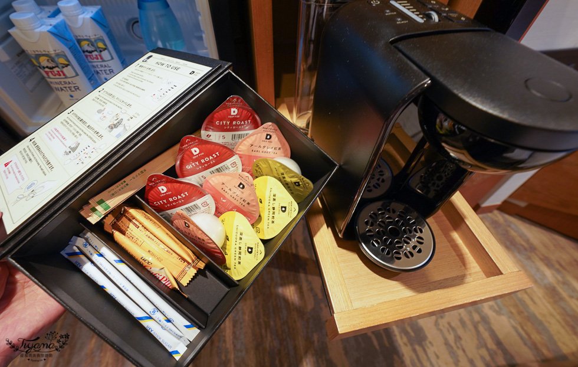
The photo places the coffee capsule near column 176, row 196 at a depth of twelve inches.
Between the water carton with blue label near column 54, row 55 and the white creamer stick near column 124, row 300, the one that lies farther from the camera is the water carton with blue label.
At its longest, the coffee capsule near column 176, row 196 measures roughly three inches.
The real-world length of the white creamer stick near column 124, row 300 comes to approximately six inches.
